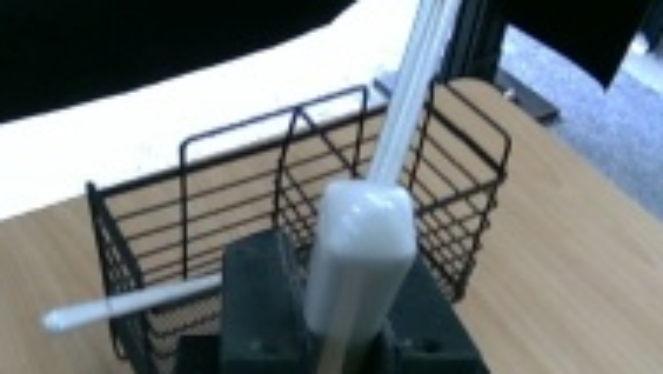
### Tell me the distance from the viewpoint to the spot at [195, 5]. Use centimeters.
139.2 centimeters

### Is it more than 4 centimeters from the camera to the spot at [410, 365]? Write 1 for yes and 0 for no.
1

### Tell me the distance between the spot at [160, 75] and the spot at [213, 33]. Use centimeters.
12.8 centimeters

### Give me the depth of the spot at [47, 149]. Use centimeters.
140.1 centimeters

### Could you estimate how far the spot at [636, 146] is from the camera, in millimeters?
1732 millimeters

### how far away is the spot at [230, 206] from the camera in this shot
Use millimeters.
545 millimeters

